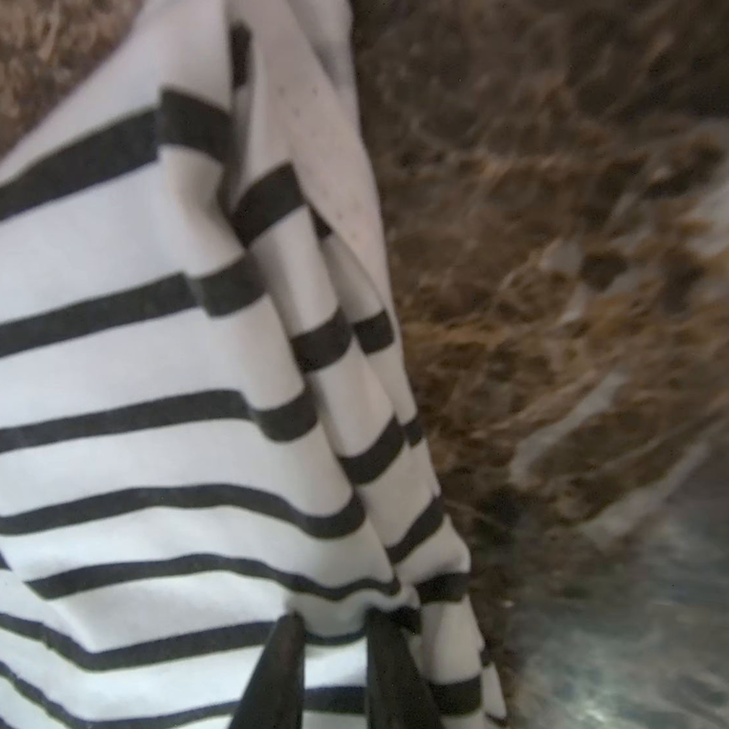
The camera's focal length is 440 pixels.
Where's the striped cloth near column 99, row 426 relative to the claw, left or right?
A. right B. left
B
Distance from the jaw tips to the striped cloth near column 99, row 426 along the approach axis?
7 mm
